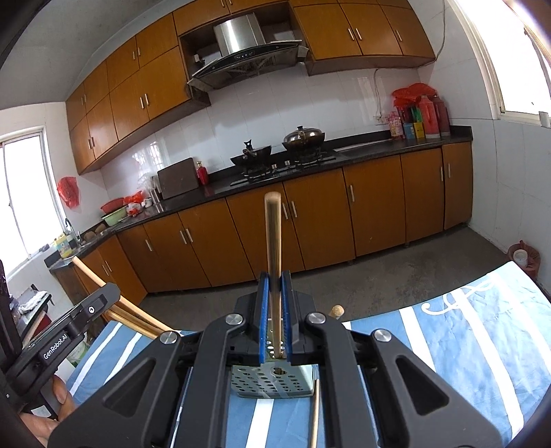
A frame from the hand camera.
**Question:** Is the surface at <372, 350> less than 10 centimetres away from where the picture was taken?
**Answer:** Yes.

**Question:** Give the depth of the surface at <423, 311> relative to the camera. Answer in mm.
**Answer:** 317 millimetres.

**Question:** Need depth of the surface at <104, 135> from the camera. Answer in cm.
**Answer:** 137.8 centimetres.

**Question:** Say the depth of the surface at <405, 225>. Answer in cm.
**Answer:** 134.2 centimetres.

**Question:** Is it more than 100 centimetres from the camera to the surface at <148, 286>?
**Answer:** Yes.

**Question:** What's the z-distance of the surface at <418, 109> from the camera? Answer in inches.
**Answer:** 49.9 inches.

